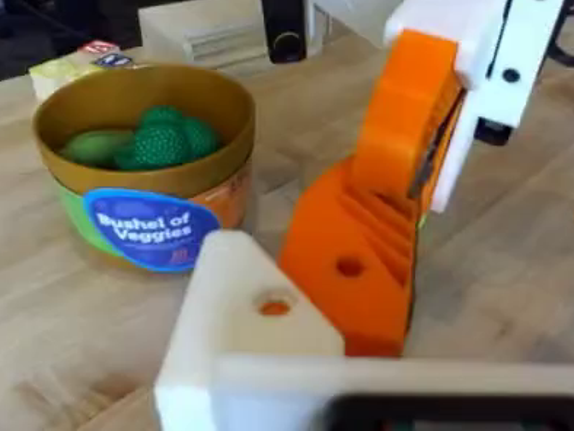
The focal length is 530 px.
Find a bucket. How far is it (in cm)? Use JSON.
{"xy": [146, 213], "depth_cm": 31.2}
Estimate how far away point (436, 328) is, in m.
0.351
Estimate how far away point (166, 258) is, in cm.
34.5
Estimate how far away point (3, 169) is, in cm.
43.9
